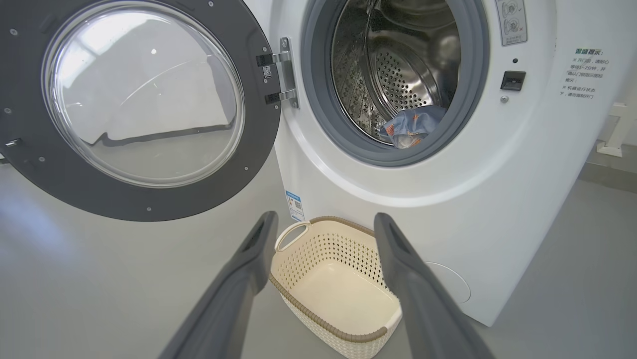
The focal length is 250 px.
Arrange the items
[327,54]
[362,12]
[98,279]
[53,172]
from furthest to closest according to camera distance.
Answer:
1. [98,279]
2. [362,12]
3. [327,54]
4. [53,172]

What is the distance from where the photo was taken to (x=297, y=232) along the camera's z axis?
56.6 cm

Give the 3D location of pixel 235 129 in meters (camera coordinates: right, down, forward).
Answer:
(-0.161, -0.096, 0.466)

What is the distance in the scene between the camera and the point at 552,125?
10.01 inches

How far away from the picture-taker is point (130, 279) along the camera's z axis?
649mm

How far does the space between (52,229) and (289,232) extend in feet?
3.384

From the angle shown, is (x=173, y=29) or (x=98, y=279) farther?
(x=98, y=279)

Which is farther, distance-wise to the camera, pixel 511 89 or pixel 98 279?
pixel 98 279

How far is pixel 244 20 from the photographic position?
40.3 cm

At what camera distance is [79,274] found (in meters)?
0.678

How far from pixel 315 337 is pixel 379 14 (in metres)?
0.726

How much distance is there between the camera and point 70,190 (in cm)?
36.2

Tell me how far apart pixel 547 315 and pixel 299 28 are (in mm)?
726

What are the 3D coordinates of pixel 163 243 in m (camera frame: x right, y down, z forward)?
(-0.494, 0.200, 0.766)

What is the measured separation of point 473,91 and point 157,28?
17.60 inches

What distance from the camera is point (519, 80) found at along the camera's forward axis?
26.7cm

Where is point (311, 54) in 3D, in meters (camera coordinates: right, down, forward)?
(-0.014, -0.232, 0.445)

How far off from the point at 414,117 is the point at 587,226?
2.116 feet

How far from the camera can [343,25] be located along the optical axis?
0.471 m

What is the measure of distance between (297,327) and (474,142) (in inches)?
18.54

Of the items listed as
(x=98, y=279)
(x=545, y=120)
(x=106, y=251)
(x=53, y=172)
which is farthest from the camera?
(x=106, y=251)

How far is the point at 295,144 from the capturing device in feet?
1.875

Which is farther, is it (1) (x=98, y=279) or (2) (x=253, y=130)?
(1) (x=98, y=279)
